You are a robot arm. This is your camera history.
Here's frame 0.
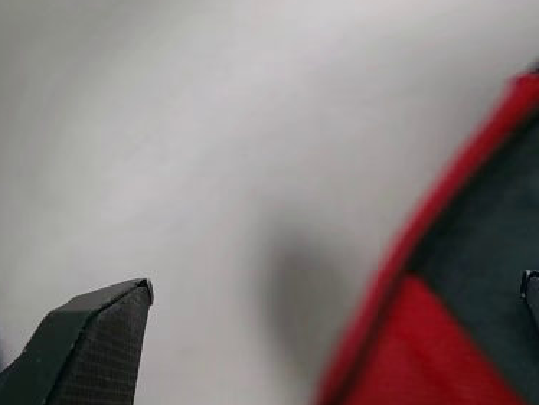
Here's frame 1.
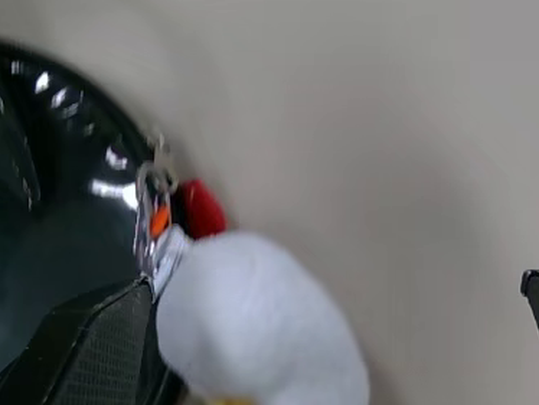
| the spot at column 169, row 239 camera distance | 163 mm |
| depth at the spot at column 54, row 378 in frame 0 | 64 mm |
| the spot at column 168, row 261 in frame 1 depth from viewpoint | 159 mm |
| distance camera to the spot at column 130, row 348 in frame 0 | 89 mm |
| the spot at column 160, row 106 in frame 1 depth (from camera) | 210 mm |
